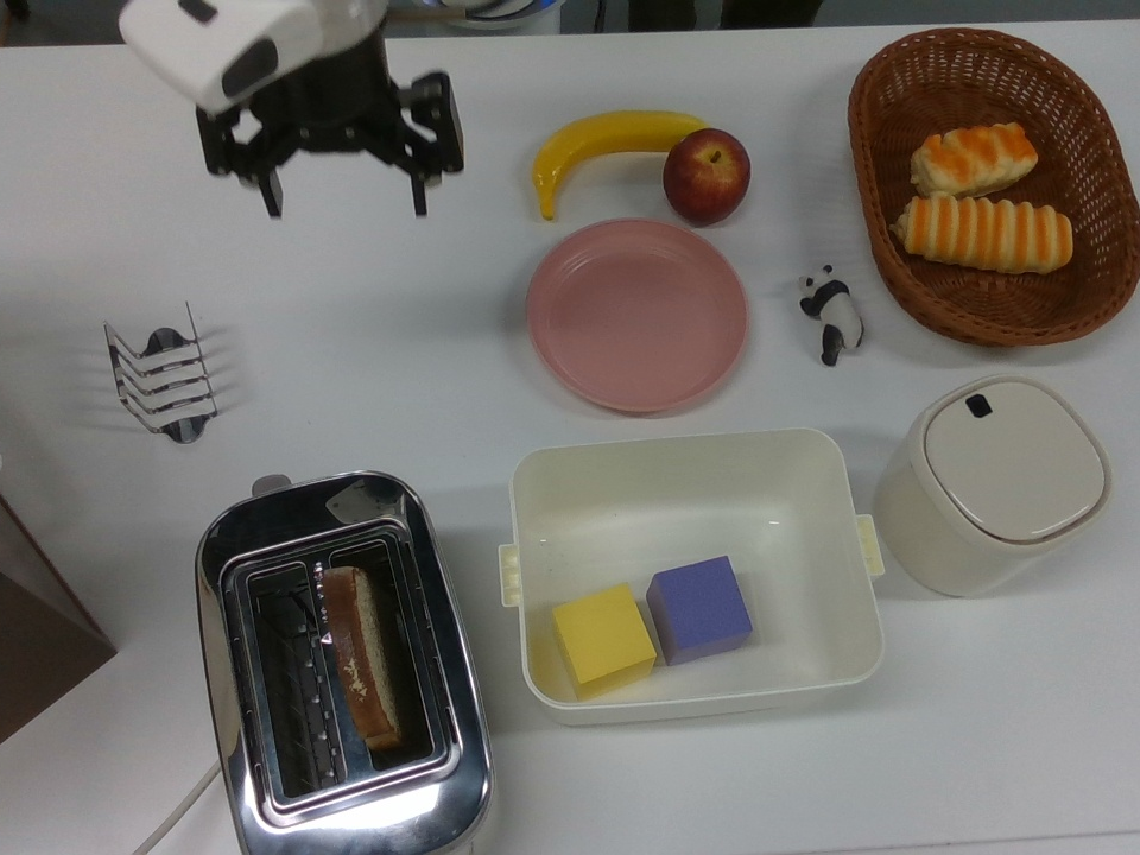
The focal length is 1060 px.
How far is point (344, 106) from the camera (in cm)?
56.4
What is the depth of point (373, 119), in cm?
60.7
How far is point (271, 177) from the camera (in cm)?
66.0
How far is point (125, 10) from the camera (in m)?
0.494
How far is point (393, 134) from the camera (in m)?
0.635
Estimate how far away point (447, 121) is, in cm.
61.0
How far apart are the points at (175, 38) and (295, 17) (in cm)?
5.5
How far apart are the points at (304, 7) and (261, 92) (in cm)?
8.6
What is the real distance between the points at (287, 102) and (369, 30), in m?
0.058
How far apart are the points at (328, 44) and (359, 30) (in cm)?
1.8
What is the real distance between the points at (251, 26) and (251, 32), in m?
0.003
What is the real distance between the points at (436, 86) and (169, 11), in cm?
15.8
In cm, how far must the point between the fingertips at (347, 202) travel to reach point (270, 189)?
5.2
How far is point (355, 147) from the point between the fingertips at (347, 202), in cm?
6.7
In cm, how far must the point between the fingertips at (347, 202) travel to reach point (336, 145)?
6.9
